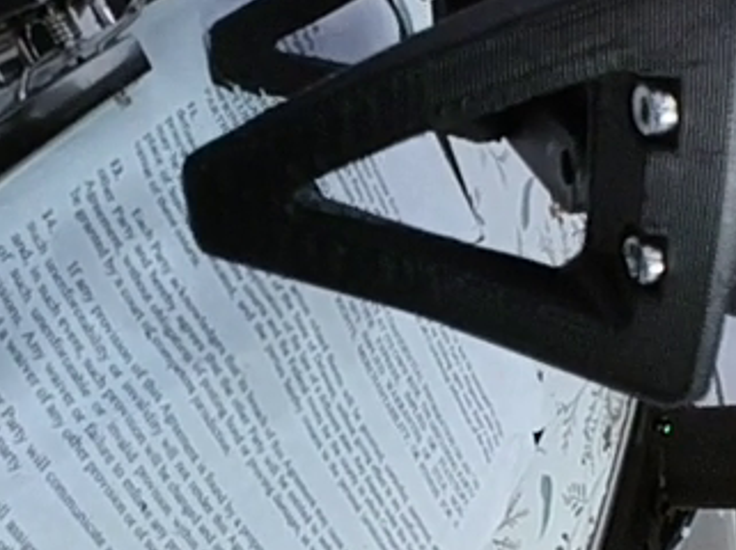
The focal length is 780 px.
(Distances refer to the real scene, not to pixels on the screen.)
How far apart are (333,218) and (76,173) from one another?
6.8cm

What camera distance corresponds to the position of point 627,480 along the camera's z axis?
0.420 m

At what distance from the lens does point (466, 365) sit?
0.905 feet

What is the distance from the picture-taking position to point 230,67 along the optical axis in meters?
0.189

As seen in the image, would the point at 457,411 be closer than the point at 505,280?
No

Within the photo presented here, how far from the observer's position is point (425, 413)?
0.247 metres

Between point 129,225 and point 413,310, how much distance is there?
0.076 metres

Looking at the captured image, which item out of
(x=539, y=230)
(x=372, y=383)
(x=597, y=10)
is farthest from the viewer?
(x=539, y=230)

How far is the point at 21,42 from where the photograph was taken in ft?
0.465

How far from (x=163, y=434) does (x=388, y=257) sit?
7.7 centimetres

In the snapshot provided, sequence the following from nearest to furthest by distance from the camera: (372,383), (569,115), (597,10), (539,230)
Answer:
(597,10) < (569,115) < (372,383) < (539,230)

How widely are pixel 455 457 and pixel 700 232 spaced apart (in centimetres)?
17.5

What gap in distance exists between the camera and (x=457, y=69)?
0.313ft

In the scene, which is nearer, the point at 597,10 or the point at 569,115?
the point at 597,10

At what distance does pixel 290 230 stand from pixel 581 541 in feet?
1.032

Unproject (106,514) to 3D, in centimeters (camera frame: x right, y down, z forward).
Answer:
(-5.2, 4.9, 14.6)

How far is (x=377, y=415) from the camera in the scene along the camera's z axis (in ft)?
0.739

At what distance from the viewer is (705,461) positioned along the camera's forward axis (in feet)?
1.380

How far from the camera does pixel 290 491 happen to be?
0.631ft

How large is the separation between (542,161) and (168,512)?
0.384 feet

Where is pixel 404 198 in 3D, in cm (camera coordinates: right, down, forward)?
(1.2, -2.5, 25.7)

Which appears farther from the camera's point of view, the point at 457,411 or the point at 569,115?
the point at 457,411

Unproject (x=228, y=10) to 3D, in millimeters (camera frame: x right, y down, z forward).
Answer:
(-36, -71, 197)
